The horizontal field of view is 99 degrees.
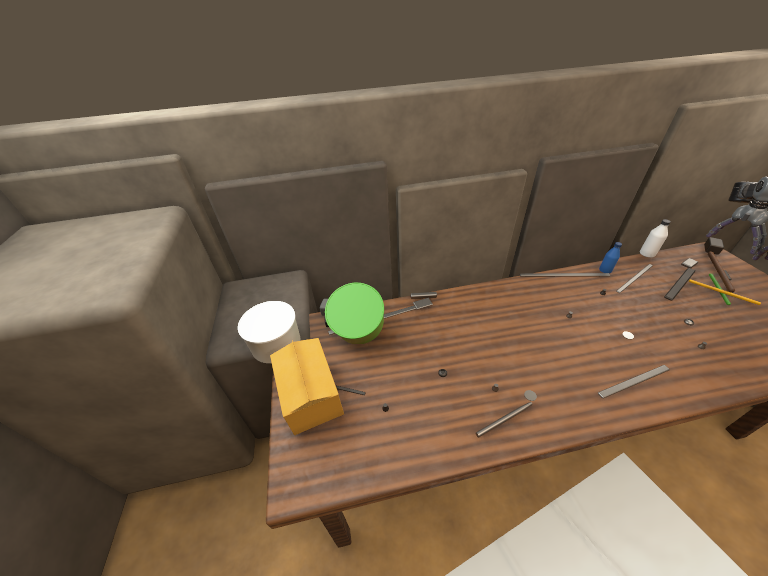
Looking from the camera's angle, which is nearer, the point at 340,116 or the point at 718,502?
the point at 340,116

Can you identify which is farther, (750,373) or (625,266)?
(625,266)

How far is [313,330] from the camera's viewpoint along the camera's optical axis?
162.8 centimetres

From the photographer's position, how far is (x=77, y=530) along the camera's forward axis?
1485 millimetres

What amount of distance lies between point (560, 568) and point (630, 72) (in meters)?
2.429

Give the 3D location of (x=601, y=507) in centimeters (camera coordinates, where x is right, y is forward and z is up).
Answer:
(110.2, 168.2, -111.2)

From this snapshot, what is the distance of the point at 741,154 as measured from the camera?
6.980ft

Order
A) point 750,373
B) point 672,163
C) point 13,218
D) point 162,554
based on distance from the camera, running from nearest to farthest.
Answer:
point 750,373
point 13,218
point 162,554
point 672,163

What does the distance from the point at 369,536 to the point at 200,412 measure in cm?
101.7

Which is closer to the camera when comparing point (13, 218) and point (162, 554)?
point (13, 218)

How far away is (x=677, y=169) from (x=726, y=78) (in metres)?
0.488

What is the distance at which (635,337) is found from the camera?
59.14 inches

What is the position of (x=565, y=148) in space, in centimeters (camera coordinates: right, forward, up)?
(103.6, 189.5, 79.6)

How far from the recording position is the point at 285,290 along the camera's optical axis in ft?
6.007

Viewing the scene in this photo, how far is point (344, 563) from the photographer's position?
156.6cm

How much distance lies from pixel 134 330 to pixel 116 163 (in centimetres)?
83.7

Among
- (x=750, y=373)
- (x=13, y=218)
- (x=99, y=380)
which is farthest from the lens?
(x=13, y=218)

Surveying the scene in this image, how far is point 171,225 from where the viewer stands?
4.762ft

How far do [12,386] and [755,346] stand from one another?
114.55 inches

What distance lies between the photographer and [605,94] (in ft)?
5.707

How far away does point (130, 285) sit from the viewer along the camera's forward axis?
1.132 m

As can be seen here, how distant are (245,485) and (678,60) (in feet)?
10.832

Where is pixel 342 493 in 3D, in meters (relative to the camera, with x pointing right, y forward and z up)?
(-0.136, 1.090, -0.675)
